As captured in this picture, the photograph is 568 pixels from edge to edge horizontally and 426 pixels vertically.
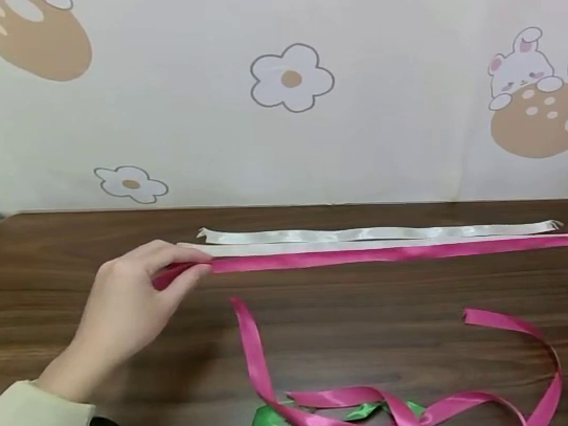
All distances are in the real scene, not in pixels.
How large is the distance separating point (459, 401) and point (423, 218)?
29.1 centimetres

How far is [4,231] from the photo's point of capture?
2.444 ft

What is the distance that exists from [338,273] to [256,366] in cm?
15.2

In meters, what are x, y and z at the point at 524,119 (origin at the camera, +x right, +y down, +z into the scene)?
(0.299, -0.131, 0.566)

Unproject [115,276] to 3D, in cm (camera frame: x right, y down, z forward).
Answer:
(-13.7, 5.9, 45.2)

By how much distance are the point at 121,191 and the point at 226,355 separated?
0.962ft

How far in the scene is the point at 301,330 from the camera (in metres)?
0.575

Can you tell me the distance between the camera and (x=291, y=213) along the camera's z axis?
0.712 m

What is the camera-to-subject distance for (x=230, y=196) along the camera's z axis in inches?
26.82

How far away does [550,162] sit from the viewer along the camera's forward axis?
61.8 centimetres

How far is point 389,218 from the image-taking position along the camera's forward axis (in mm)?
693

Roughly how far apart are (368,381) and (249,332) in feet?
0.494

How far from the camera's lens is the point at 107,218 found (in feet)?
2.415

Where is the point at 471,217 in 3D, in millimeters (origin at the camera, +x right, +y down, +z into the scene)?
(276, 8, 687)

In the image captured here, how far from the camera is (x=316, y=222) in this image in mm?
697

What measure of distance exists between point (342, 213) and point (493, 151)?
235 millimetres

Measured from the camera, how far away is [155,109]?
57.8cm

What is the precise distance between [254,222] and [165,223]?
0.389 feet

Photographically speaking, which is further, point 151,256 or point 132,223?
point 132,223
